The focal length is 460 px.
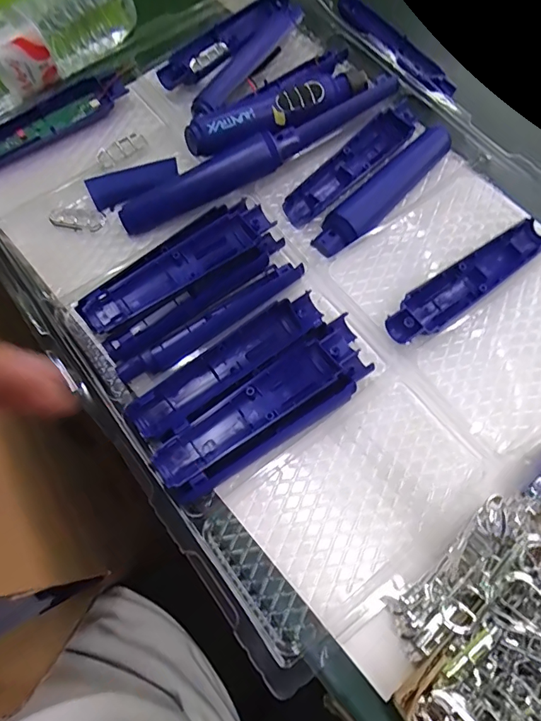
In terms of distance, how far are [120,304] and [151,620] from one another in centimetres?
28.7

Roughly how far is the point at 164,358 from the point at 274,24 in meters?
0.369

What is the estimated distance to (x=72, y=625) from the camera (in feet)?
1.083

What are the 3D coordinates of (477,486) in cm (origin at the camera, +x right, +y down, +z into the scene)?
(14.9, 9.2, 33.6)

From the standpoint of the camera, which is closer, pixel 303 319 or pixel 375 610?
pixel 375 610

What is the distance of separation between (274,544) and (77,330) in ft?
0.744

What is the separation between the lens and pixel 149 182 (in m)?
0.413

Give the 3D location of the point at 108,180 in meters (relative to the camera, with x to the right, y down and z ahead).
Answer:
(-0.147, -0.163, 0.418)

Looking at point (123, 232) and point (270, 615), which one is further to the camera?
point (123, 232)

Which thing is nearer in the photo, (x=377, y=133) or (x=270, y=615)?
(x=270, y=615)

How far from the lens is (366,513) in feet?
1.102

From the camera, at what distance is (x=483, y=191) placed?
42.7 centimetres

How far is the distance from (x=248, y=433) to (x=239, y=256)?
0.145 meters

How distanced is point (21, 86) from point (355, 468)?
455 mm

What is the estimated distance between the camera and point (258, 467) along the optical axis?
34.4cm

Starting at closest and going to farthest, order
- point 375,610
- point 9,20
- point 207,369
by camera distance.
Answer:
1. point 375,610
2. point 207,369
3. point 9,20

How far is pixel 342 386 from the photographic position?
0.338 metres

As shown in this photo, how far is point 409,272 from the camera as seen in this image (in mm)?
402

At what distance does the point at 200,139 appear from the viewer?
1.260 ft

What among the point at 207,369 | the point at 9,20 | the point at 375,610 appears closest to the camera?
the point at 375,610

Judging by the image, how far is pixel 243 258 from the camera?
0.376 metres

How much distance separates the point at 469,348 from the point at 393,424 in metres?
0.089

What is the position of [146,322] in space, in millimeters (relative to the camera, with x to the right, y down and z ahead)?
(-100, -31, 372)
